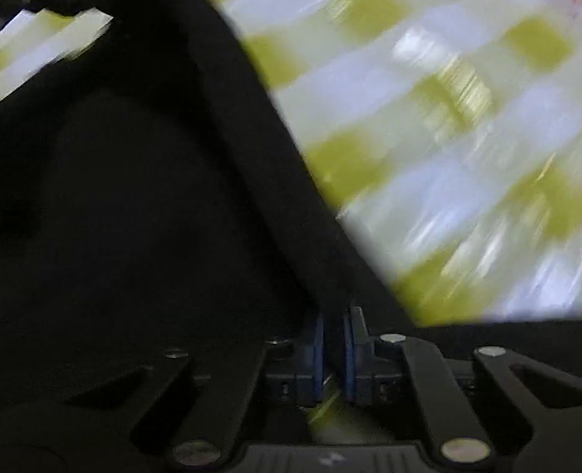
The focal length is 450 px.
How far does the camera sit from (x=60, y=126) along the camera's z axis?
28.3 cm

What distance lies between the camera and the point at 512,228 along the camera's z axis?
0.268m

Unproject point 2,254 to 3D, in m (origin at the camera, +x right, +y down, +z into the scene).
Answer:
(-0.188, 0.014, 0.256)

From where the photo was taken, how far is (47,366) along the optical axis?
22.7 cm

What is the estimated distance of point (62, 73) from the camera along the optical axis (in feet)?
0.928

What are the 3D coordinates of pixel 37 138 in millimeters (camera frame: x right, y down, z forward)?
(-181, -66, 285)

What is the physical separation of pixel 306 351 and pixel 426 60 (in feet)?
0.931

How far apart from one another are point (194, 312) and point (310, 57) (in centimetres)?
20.2

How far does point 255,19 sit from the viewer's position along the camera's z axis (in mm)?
333

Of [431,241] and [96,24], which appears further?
[96,24]

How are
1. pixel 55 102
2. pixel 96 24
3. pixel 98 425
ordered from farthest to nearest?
pixel 96 24
pixel 55 102
pixel 98 425

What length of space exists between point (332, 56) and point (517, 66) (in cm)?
14.7

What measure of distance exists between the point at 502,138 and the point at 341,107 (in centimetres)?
11.5

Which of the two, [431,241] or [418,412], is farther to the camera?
[431,241]

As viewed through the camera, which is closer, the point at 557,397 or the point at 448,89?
the point at 557,397

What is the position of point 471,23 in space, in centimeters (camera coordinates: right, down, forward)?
(14.6, -17.4, 32.8)

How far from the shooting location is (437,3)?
337mm

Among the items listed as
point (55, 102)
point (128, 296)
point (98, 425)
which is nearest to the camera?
point (98, 425)

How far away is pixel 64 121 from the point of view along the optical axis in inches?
11.14

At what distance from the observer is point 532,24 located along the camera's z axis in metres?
0.324

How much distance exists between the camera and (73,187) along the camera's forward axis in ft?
0.897

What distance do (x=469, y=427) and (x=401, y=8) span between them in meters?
0.355

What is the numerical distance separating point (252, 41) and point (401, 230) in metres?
0.181
